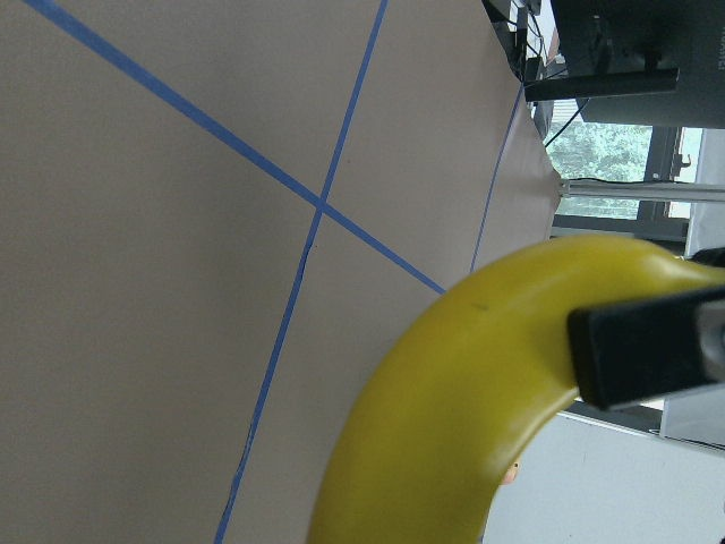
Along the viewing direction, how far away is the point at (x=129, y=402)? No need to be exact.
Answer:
360 mm
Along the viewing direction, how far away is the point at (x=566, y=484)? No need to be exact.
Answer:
1994 mm
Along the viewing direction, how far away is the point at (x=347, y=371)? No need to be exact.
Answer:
580 mm
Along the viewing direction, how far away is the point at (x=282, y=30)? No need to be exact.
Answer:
431 mm
